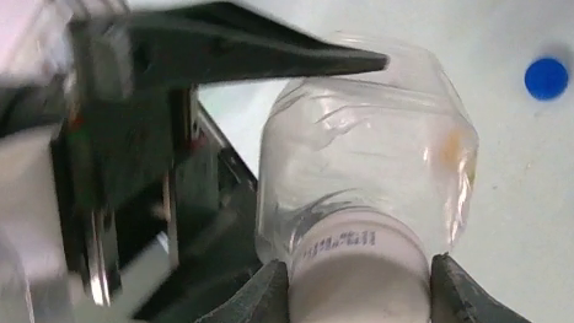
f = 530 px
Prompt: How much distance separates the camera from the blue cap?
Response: 38.5 centimeters

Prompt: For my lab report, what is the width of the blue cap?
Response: 3.0 centimeters

